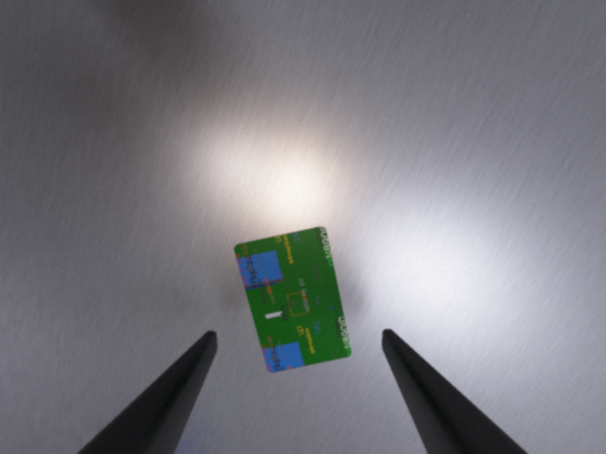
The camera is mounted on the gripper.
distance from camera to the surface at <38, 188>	14.9cm
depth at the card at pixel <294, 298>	16.5cm
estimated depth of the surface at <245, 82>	14.2cm
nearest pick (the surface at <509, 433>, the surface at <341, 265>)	The surface at <341, 265>
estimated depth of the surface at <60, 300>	16.2cm
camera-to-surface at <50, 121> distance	14.3cm
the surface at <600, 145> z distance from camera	15.3cm
